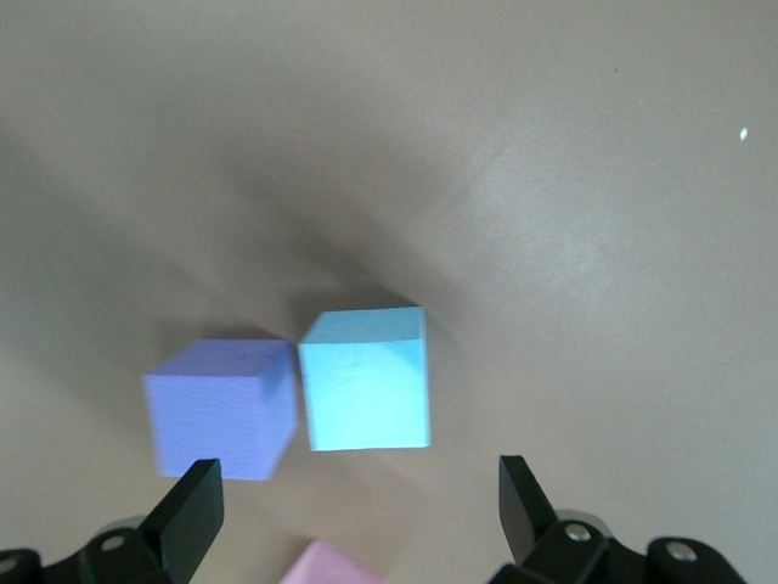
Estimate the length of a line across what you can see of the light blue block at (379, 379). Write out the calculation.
Real span ~ 6.3 cm
Endpoints: (302, 384), (427, 376)
Span in the image = sqrt((427 - 302)**2 + (384 - 376)**2) = 125 px
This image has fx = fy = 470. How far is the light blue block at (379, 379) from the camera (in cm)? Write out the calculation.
Depth = focal length * real span / span in the image = 470 * 6.3 / 125 = 23.7 cm
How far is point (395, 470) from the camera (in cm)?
30.5
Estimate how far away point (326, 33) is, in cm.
24.5
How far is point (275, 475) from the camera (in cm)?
31.4
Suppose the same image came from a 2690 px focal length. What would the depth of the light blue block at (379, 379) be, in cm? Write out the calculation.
Depth = focal length * real span / span in the image = 2690 * 6.3 / 125 = 135.6 cm
